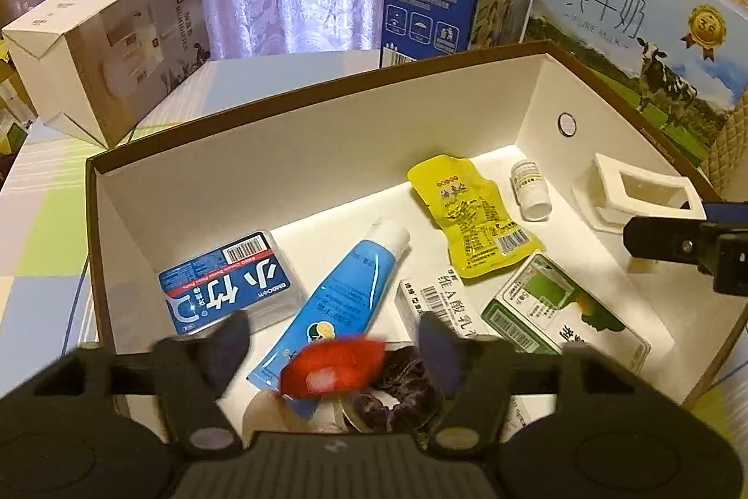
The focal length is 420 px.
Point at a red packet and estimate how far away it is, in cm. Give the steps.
Position in the image: (333, 370)
Edge pixels: (280, 373), (383, 363)
Size in the image = √((383 − 280)² + (373 − 363)²) = 103 px
Real size ≈ 5.5 cm
Distance from the camera = focal length × real size / size in the image = 420 × 5.5 / 103 = 22.4 cm
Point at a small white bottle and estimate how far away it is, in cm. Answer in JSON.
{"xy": [529, 190], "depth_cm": 30.0}
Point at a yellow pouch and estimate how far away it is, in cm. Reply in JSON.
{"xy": [471, 215], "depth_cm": 29.1}
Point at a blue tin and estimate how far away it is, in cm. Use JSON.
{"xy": [229, 283], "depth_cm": 23.9}
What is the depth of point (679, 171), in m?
0.210
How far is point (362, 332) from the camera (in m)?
0.241
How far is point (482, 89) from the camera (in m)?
0.281
